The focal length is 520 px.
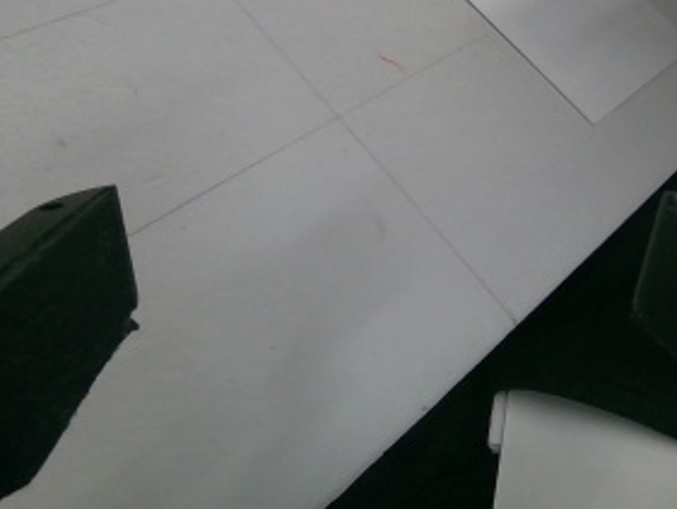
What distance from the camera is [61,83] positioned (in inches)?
7.62

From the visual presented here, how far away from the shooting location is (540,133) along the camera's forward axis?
0.775ft

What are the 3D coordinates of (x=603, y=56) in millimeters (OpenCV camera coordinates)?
(137, -102, 266)

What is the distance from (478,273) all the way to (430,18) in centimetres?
13.0

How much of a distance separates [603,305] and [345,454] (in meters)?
0.14

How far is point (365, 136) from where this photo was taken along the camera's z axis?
0.703 feet

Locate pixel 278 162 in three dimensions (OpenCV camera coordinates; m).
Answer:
(-0.023, -0.035, 0.201)

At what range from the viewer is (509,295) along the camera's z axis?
201 mm

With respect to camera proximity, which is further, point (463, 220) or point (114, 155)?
point (463, 220)

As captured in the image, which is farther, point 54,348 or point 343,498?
point 343,498

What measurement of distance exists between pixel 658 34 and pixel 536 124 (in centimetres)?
11.6

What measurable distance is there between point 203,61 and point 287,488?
162 mm

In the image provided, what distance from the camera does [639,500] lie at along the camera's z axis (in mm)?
206

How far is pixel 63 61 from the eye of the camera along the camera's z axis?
0.20 metres

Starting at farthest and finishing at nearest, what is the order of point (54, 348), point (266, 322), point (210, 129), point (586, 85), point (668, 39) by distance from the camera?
point (668, 39) → point (586, 85) → point (210, 129) → point (266, 322) → point (54, 348)

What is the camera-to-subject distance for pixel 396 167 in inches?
8.34

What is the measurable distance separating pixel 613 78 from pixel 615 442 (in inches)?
6.93

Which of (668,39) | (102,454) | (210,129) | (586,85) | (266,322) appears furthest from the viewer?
(668,39)

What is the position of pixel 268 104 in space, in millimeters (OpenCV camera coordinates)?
(-28, -60, 210)

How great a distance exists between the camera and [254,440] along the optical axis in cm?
16.1

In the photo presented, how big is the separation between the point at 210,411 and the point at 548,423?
0.482 ft

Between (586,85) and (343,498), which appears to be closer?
(343,498)

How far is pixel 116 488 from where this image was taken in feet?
0.49
